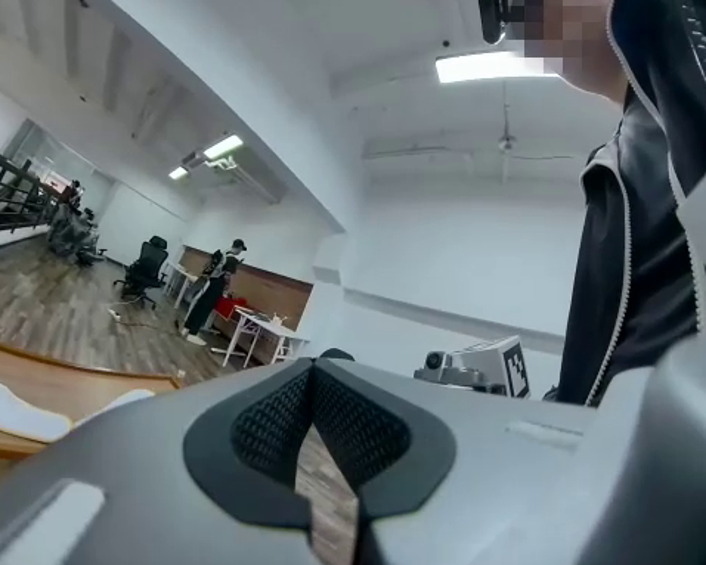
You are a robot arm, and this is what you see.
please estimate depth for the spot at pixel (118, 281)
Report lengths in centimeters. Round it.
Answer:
Around 275 centimeters.
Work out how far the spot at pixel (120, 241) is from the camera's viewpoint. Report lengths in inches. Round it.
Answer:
Around 147 inches.
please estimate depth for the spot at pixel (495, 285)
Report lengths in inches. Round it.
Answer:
Around 79 inches.
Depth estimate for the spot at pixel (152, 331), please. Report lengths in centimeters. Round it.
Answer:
Around 212 centimeters.
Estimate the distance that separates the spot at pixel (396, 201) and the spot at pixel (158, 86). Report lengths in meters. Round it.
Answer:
Around 4.35 meters.
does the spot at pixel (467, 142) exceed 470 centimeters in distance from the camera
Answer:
No.
